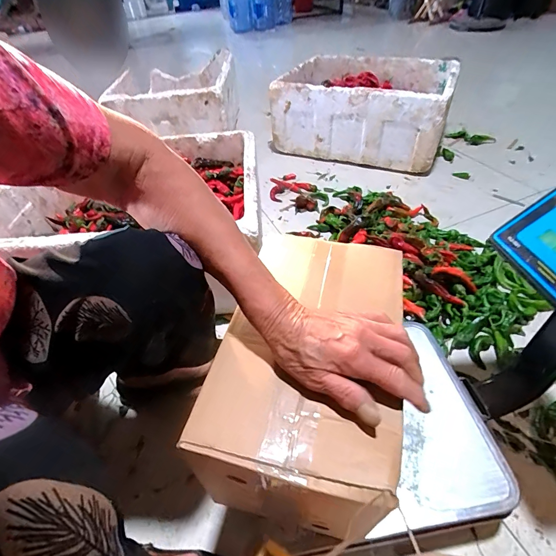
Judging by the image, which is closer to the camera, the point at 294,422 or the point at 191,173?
the point at 294,422

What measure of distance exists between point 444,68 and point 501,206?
589 millimetres

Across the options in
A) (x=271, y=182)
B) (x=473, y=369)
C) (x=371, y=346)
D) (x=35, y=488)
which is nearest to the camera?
(x=35, y=488)

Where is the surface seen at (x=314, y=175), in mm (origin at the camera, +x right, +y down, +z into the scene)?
(126, -355, 1166)

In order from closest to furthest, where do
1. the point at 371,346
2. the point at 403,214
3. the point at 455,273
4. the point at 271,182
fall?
the point at 371,346 < the point at 455,273 < the point at 403,214 < the point at 271,182

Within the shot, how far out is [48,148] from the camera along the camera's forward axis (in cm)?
25.1

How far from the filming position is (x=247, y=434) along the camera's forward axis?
0.286 m

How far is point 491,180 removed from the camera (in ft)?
3.684

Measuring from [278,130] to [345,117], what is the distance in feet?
0.869

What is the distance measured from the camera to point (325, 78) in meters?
1.368

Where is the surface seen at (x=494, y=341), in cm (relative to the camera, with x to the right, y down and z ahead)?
(44.2, 12.9, 69.1)

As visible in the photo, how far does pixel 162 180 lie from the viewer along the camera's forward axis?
12.37 inches

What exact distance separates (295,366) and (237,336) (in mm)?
82

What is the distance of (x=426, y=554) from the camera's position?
46.1cm

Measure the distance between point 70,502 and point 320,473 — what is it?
0.175m

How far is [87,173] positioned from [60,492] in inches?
9.50

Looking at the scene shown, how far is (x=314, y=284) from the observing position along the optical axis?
0.414 metres

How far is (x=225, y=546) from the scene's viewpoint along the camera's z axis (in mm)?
473

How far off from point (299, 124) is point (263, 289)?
40.28 inches

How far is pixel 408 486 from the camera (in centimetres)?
44.4

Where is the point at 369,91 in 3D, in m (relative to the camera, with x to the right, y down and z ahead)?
(0.272, -0.557, 1.009)

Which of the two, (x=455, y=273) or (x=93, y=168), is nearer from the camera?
(x=93, y=168)

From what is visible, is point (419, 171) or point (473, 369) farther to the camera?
point (419, 171)
